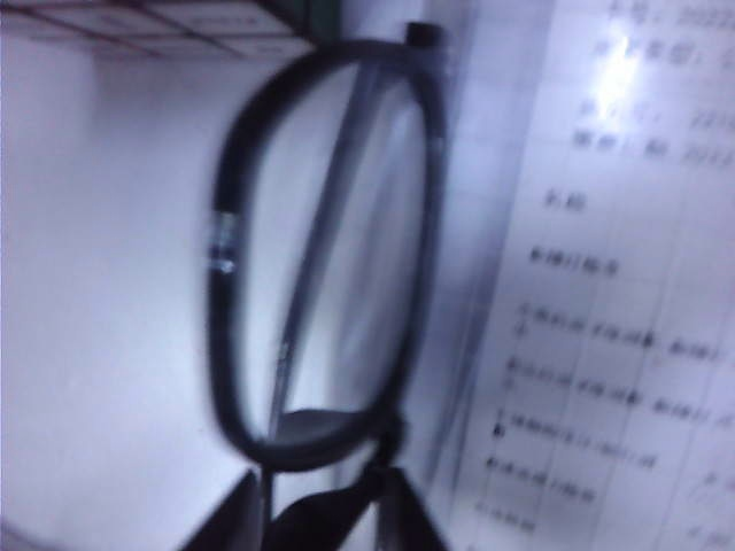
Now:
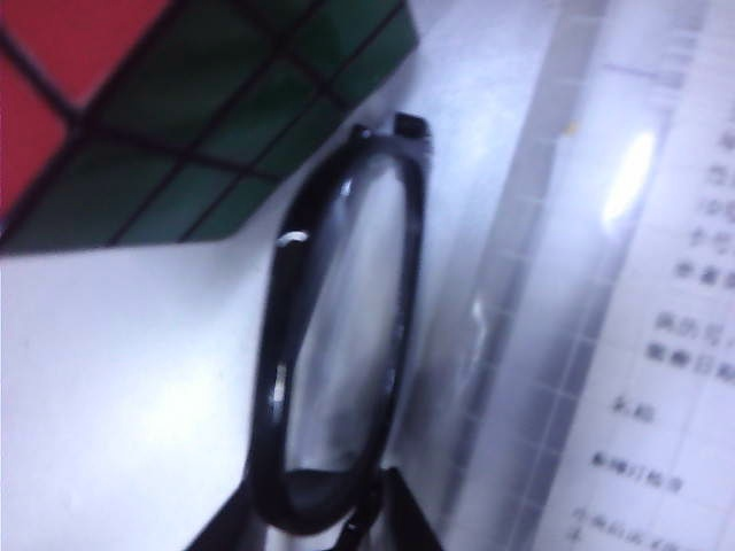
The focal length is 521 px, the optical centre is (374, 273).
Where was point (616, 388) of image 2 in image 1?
[547, 183]
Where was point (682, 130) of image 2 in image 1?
out of view
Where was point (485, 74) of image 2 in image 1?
out of view
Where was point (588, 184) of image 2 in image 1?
out of view
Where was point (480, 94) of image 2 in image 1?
out of view
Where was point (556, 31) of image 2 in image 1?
out of view
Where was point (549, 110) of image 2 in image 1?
out of view
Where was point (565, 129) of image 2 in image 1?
out of view
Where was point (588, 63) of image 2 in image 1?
out of view
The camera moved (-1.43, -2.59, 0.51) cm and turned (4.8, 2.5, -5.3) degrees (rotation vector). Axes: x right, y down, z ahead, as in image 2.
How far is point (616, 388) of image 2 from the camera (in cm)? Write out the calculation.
Same point in image 1: (547, 183)
Lens distortion: small
Without the rotation = (547, 183) rotated by (-4.8, -2.5, 5.3) degrees = (526, 243)
Shift in y = 243 - 388 = -145 px
Pixels from centre = 243 - 273 = -30 px
Depth = (focal length * move down - pixels from centre * move ahead) / shift = (521 * (-2.59) - (-30) * 0.51) / (-145) = (-1349.39 - (-15.3)) / (-145) = -1334.09 / (-145) = 9.2 cm
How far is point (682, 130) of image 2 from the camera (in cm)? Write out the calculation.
Same point in image 1: out of view, so can't triangulate
Estimated depth: about 8.7 cm
